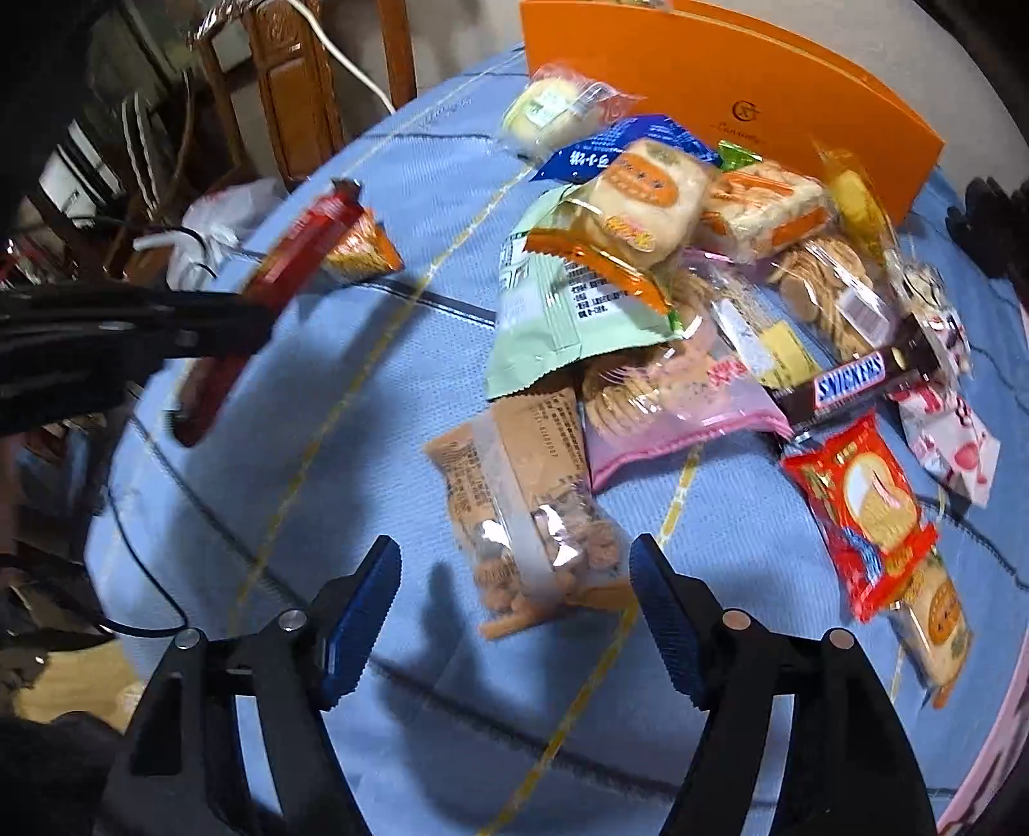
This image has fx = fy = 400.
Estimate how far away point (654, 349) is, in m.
0.137
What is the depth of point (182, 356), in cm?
9.3
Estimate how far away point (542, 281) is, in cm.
14.8
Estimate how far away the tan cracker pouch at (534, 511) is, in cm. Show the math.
Real span ~ 4.9 cm
Edge pixels: (454, 536), (591, 494)
Span in pixels = sqrt((591 - 454)**2 + (536 - 494)**2) = 143 px
Depth = focal length * real span / span in pixels = 400 * 4.9 / 143 = 13.7 cm
